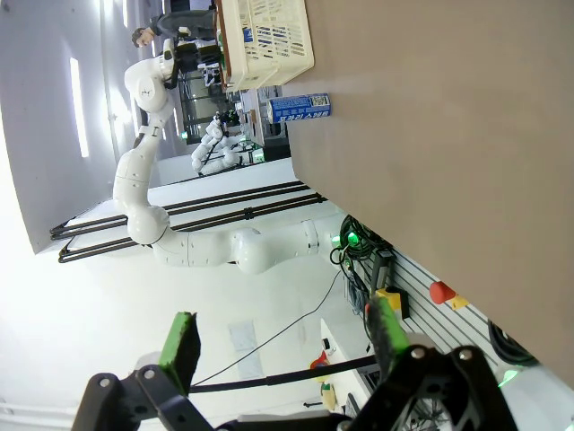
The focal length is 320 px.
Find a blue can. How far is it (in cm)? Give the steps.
Position in the image: (308, 107)
Edges: (267, 111), (330, 104)
Size in the image = √((330 - 267)² + (111 - 104)²) = 63 px
Actual size ≈ 13.7 cm
Depth = focal length · actual size / size in the image = 320 · 13.7 / 63 = 69.6 cm
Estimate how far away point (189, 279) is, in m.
1.97
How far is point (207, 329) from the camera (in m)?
2.14
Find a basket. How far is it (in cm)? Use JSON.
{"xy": [270, 49], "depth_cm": 67.6}
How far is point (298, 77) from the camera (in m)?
0.88
